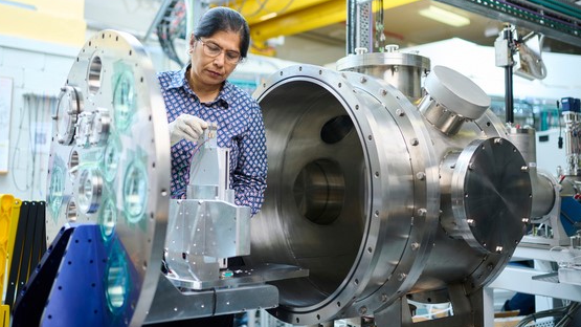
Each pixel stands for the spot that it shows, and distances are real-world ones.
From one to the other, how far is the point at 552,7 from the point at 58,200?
1.77 m

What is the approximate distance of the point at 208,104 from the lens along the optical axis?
1274mm

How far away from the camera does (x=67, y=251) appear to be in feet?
2.88

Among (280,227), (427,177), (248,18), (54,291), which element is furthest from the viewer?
(248,18)

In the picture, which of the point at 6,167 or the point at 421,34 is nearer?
the point at 6,167

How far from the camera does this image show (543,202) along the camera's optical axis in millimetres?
1991

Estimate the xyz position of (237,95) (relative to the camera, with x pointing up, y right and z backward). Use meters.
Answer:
(0.16, -0.13, -1.32)

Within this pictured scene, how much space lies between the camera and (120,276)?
0.84m

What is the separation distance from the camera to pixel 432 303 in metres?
1.38

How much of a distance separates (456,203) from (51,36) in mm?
3344

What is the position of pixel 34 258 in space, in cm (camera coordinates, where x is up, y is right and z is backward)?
(-32, -88, -189)

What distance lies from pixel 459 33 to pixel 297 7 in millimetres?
2715

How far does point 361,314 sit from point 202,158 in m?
0.54

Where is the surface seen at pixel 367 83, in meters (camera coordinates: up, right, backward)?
(0.20, 0.19, -1.39)

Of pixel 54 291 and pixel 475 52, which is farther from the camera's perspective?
pixel 475 52

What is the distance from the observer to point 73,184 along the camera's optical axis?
1.01 meters

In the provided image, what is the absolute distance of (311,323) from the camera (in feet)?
4.13

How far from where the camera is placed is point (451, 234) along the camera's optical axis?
4.15 ft

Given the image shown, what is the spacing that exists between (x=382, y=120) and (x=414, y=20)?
5180 millimetres

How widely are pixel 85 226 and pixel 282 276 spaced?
39 cm

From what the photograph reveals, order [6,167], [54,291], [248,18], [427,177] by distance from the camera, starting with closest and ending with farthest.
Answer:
[54,291], [427,177], [6,167], [248,18]

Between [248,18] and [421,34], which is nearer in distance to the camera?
[248,18]

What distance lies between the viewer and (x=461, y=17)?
5634 mm
